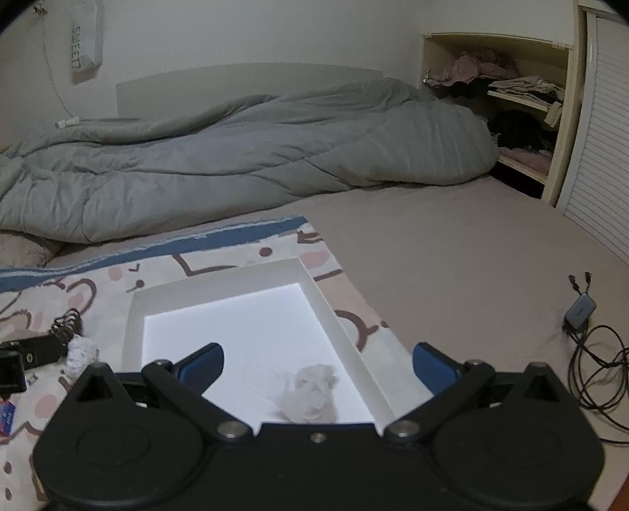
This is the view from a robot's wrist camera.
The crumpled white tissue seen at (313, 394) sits 29.3 centimetres from the camera.
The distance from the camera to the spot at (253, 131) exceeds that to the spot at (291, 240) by 20.6 centimetres.
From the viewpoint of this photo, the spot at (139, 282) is 44.9 centimetres away.
